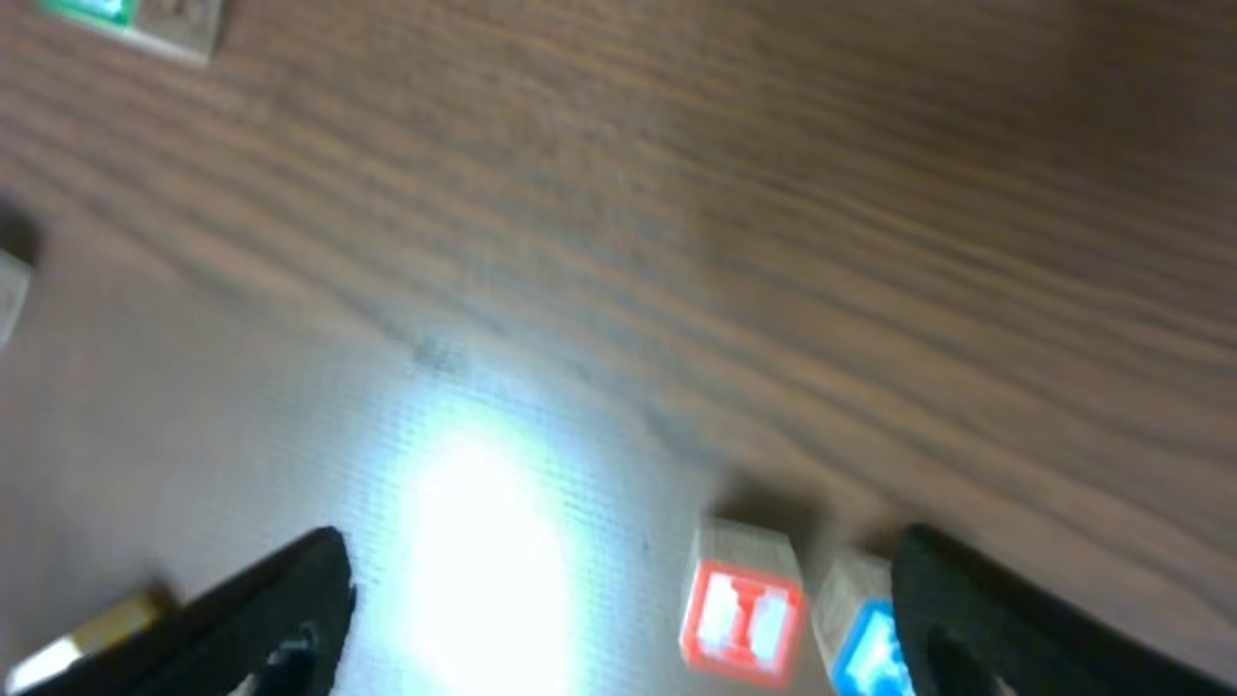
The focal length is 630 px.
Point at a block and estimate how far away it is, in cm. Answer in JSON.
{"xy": [745, 615], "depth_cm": 17.6}
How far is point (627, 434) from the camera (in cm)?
20.5
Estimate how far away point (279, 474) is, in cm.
22.4
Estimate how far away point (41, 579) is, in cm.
24.6
